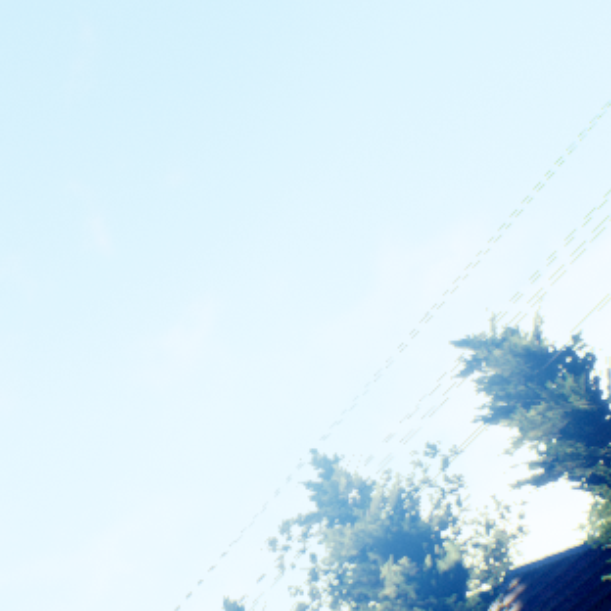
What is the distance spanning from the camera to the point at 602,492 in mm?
14064

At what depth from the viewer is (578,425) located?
14166 millimetres

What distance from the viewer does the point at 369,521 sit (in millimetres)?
16624

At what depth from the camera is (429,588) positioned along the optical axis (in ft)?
48.3

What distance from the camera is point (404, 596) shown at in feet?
49.6

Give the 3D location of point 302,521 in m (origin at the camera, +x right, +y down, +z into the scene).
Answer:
(-0.11, 6.35, 17.39)

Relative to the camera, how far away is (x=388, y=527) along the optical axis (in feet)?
50.8

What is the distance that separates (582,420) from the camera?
14.1 m

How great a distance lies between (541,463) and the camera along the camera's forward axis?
1505 centimetres

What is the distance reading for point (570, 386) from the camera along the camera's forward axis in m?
14.2

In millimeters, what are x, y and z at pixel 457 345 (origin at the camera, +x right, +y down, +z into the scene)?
(3865, 1239, 16929)
